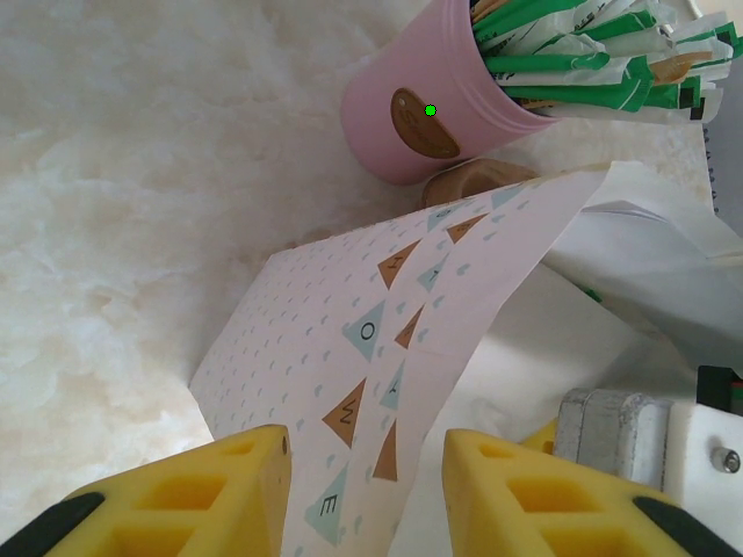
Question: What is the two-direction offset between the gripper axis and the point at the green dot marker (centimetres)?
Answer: right: 3.8, up: 4.4

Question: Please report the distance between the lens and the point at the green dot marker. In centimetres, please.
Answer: 28.1

